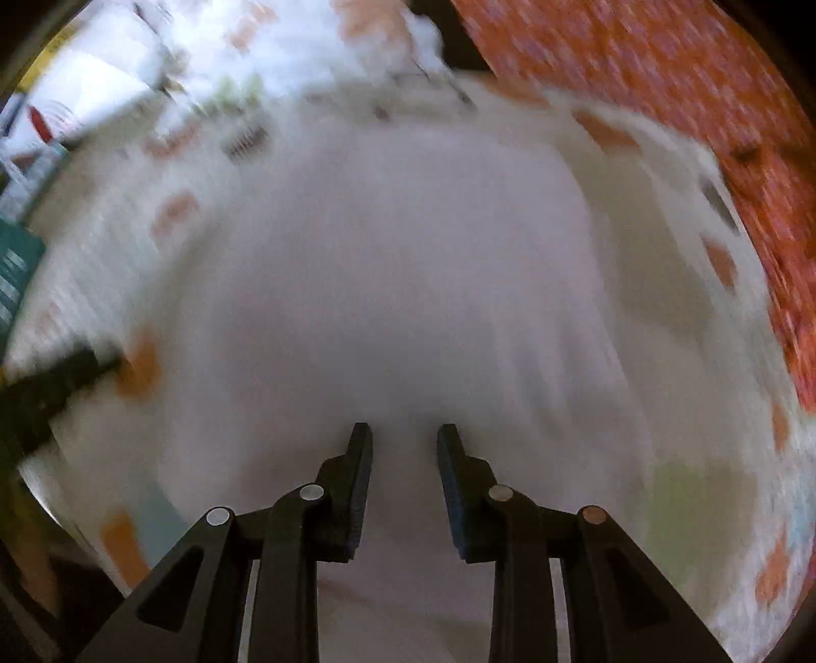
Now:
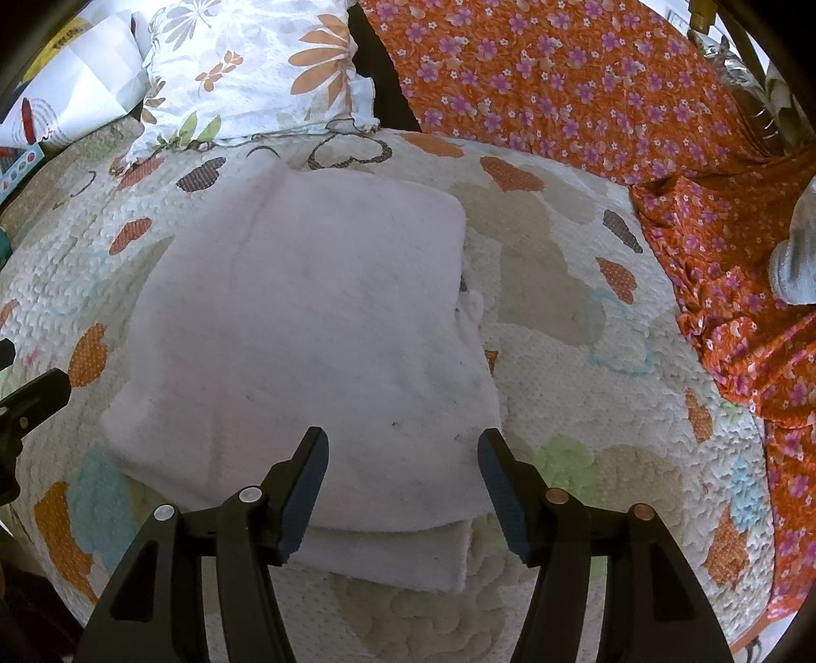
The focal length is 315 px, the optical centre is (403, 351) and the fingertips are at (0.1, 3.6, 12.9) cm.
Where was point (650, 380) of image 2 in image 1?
[746, 385]
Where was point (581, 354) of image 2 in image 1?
[690, 352]
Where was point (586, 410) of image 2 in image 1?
[691, 418]
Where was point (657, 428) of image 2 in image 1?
[747, 440]
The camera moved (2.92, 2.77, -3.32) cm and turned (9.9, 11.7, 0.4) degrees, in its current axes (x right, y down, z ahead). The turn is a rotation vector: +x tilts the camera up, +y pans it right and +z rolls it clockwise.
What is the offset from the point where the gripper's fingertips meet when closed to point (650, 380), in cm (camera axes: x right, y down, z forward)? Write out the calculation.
Same point in image 1: (746, 385)
Lens distortion: too large to triangulate
Depth ≈ 21.7 cm
Right of the camera ≈ 22.1 cm
Down from the camera ≈ 2.6 cm
From the fingertips = (right, down, depth) − fingertips = (22.1, 2.6, 21.7) − (0.1, 3.6, 12.9) = (22.0, -1.0, 8.8) cm
Between the fingers? no
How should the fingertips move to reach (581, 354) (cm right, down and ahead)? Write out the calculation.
Same point in image 1: (690, 352)
Lens distortion: large, but it has little effect on this depth
With the camera's turn undone = (690, 352) rotated by (-9.9, -11.7, -0.4) degrees = (593, 402)
Shift in y = 402 − 354 = 48 px
Pixels from centre = 402 − 351 = 51 px
Depth = (focal length × move down − pixels from centre × move ahead) / shift = (315 × 2.77 − 51 × (-3.32)) / 48 = (872.55 − (-169.32)) / 48 = 1041.87 / 48 = 21.7 cm
Right of the camera ≈ 13.8 cm
Down from the camera ≈ 0.3 cm
From the fingertips = (right, down, depth) − fingertips = (13.8, 0.3, 21.7) − (0.1, 3.6, 12.9) = (13.7, -3.3, 8.8) cm
Between the fingers? no
